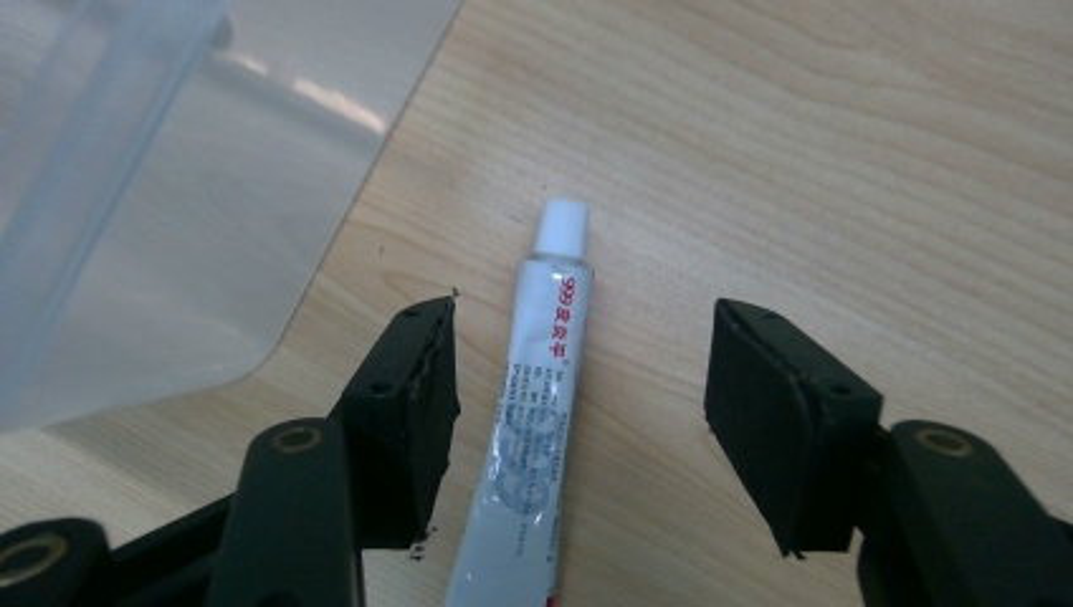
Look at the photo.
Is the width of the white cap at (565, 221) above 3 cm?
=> No.
